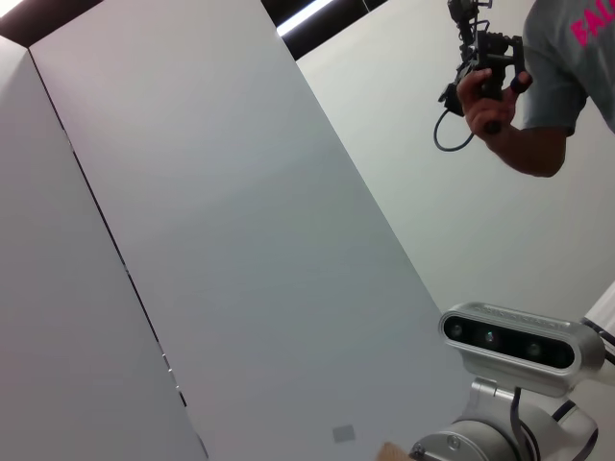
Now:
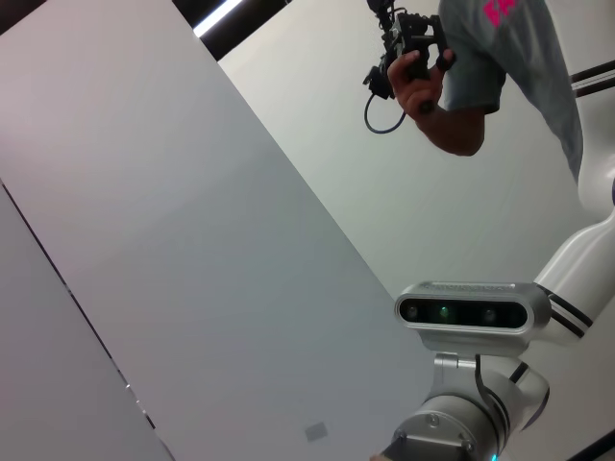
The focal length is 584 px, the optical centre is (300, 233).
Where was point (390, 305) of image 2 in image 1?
[435, 319]
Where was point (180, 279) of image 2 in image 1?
[229, 264]
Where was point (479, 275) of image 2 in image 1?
[535, 306]
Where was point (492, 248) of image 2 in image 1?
[552, 280]
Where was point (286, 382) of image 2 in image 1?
[321, 381]
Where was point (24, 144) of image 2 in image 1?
[100, 116]
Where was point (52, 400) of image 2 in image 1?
[93, 363]
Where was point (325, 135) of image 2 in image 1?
[392, 145]
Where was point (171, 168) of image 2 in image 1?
[235, 154]
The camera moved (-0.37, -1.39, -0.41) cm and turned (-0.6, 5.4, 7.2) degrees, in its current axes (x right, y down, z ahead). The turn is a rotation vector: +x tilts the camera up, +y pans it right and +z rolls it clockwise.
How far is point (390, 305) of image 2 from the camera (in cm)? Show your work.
Match in image 1: (435, 319)
Lens distortion: small
With the camera's turn undone = (435, 319) rotated by (0.6, -5.4, -7.2) degrees = (387, 297)
Parallax in y = 297 - 305 = -8 px, too small to triangulate
Estimated depth: about 86.7 cm
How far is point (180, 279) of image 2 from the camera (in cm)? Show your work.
Match in image 1: (229, 264)
Lens distortion: small
With the camera's turn undone = (229, 264) rotated by (0.6, -5.4, -7.2) degrees = (177, 271)
Parallax in y = 271 - 279 = -8 px, too small to triangulate
Estimated depth: about 91.6 cm
